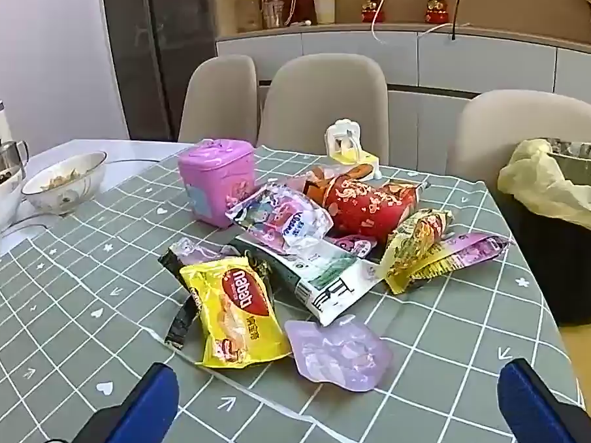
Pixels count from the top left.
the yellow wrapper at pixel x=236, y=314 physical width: 6.0 cm
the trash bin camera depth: 43.0 cm
